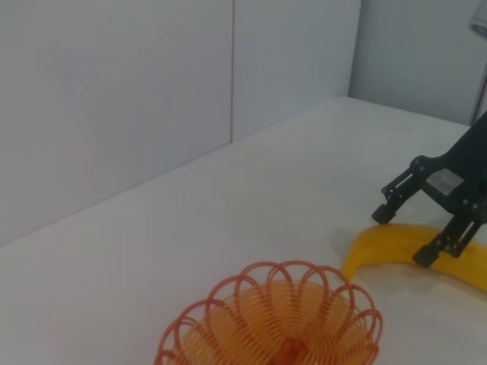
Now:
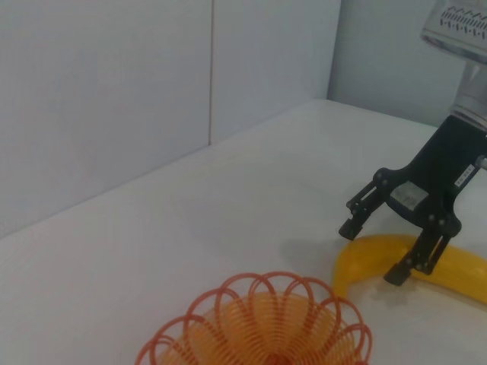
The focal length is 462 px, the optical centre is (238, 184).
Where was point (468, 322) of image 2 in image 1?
[482, 311]
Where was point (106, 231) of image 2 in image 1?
[134, 224]
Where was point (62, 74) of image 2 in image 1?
[92, 76]
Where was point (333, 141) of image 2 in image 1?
[353, 138]
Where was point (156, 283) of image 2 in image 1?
[180, 272]
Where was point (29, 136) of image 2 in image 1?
[62, 135]
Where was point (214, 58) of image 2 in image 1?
[235, 59]
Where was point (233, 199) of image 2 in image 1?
[254, 194]
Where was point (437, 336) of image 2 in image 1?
[450, 325]
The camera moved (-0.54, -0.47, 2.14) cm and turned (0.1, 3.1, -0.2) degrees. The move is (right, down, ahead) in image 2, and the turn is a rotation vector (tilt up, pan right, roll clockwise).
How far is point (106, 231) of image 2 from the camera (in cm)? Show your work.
Same point in image 1: (134, 224)
Lens distortion: small
With the camera's turn undone = (134, 224) rotated by (-0.1, -3.1, 0.2) degrees = (107, 225)
Shift in y = 225 - 231 = -6 px, too small to triangulate
Estimated depth ≈ 49.4 cm
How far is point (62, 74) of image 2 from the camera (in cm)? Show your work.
Same point in image 1: (92, 76)
Lens distortion: small
With the camera's turn undone = (92, 76) rotated by (-0.1, -3.1, 0.2) degrees = (64, 74)
Shift in x = 64 - 62 = 2 px, too small to triangulate
Estimated depth ≈ 46.0 cm
